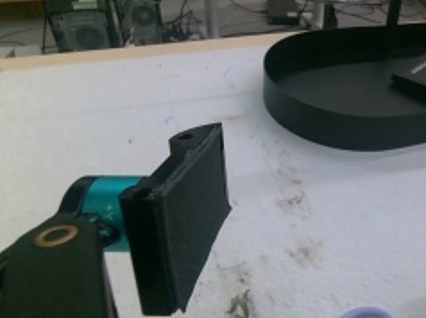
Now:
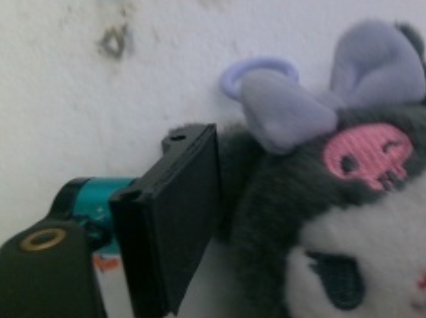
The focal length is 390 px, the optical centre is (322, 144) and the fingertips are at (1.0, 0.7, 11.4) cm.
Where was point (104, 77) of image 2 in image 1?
out of view
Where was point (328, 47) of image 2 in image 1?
[408, 290]
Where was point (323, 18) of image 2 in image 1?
[395, 262]
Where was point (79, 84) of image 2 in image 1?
out of view
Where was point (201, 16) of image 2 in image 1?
[302, 275]
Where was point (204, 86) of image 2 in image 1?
out of view
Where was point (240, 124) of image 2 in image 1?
out of view
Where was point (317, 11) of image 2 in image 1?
[389, 256]
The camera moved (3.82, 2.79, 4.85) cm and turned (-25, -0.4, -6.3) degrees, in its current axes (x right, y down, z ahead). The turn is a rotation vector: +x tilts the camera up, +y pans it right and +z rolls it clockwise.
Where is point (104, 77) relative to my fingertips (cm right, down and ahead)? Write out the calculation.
Match in image 1: out of view, so can't triangulate
Depth ≈ 14.0 cm
Right of the camera = (x - centre x) * depth / focal length = (104 - 322) * 14.0 / 390 = -7.8 cm
Down from the camera = (y - centre y) * depth / focal length = (77 - 144) * 14.0 / 390 = -2.4 cm
From the fingertips = (right, down, depth) - fingertips = (-7.8, -2.4, 14.0) - (1.0, 0.7, 11.4) = (-8.8, -3.1, 2.6) cm
Between the fingers? no
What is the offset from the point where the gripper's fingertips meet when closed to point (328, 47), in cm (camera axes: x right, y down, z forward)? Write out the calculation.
Match in image 1: (408, 290)
Lens distortion: small
With the camera's turn undone = (408, 290) rotated by (25, 0.4, 6.3) degrees = (399, 122)
Disparity in y = 122 - 47 = 75 px
Pixels from centre = 122 - 144 = -22 px
Depth = (focal length * move down - pixels from centre * move ahead) / disparity = (390 * 2.79 - (-22) * 4.85) / 75 = (1088.1 - (-106.7)) / 75 = 1194.8 / 75 = 15.9 cm
Right of the camera = (x - centre x) * depth / focal length = (328 - 322) * 15.9 / 390 = 0.2 cm
Down from the camera = (y - centre y) * depth / focal length = (47 - 144) * 15.9 / 390 = -4.0 cm
From the fingertips = (right, down, depth) - fingertips = (0.2, -4.0, 15.9) - (1.0, 0.7, 11.4) = (-0.8, -4.7, 4.5) cm
Between the fingers? no
